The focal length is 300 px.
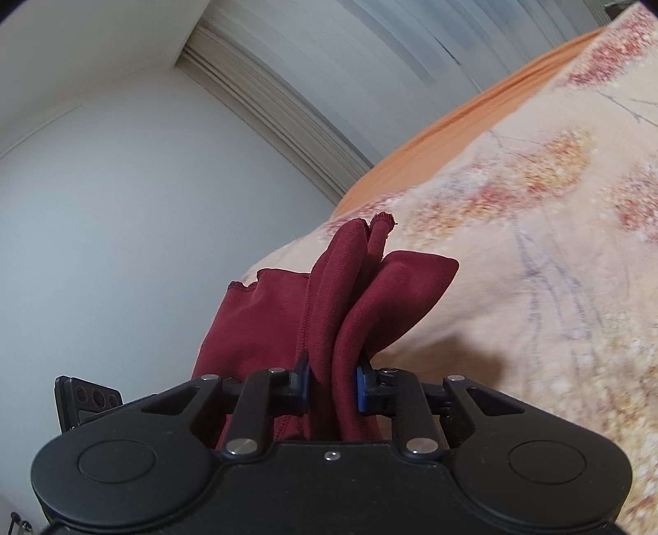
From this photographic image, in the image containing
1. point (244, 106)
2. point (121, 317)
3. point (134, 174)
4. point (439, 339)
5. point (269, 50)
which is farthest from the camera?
point (244, 106)

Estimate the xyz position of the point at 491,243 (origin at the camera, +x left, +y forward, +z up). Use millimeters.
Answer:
(-151, 268, 40)

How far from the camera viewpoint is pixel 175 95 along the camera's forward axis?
2064 mm

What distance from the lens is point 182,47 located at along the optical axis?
6.492 feet

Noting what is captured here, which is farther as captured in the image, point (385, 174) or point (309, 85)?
point (309, 85)

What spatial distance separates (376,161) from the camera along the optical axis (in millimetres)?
2511

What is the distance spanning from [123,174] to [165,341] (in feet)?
3.73

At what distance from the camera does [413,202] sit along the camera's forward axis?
0.45 m

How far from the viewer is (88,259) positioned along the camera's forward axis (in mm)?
1305

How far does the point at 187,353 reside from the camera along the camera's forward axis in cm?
154.8

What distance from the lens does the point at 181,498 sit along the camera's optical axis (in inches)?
1.52

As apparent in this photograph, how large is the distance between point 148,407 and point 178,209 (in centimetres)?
206.0

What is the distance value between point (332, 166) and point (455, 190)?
8.074ft

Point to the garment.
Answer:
(345, 304)

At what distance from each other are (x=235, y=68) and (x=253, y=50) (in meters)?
0.25

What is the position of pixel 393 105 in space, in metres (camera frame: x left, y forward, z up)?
(-0.466, 2.098, 1.410)

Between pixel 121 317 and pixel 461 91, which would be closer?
pixel 121 317

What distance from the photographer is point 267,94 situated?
7.484 feet
